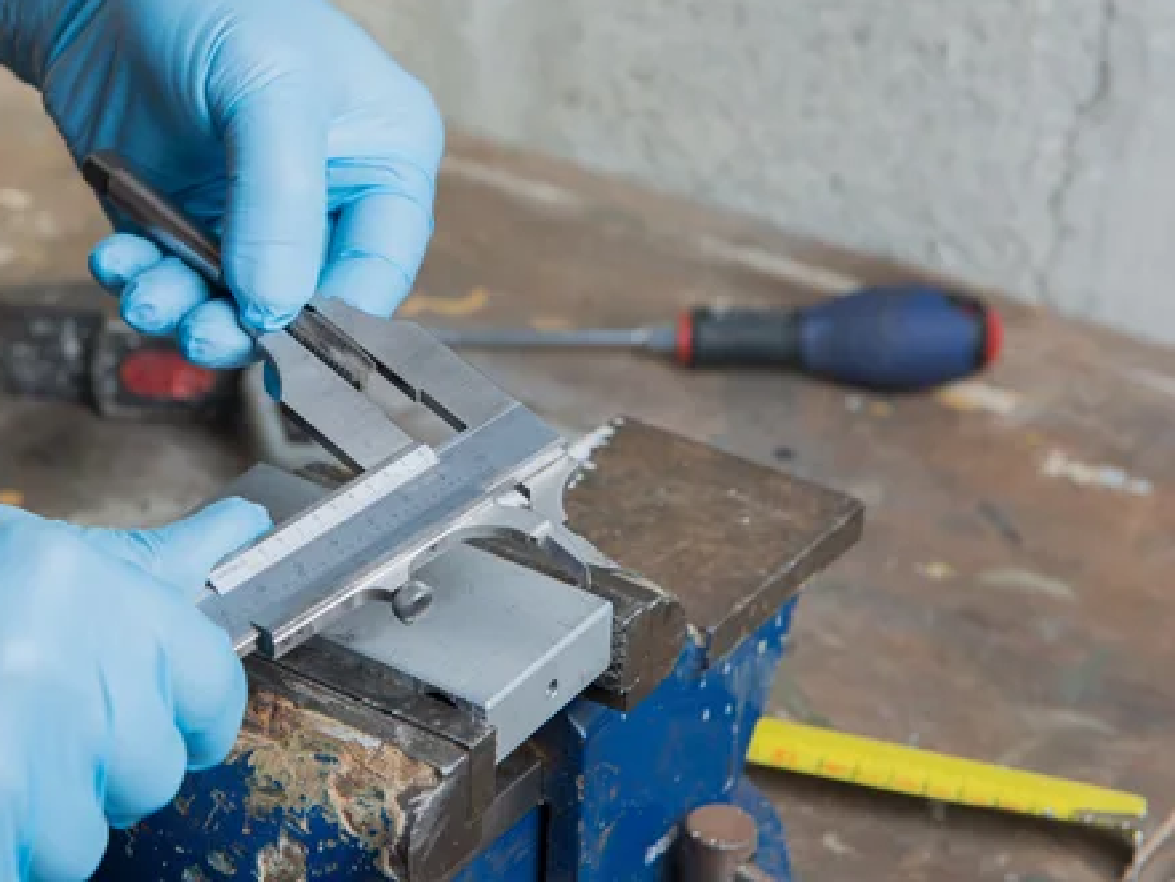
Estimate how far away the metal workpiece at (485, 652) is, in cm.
94.3
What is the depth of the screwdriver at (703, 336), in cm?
125.7
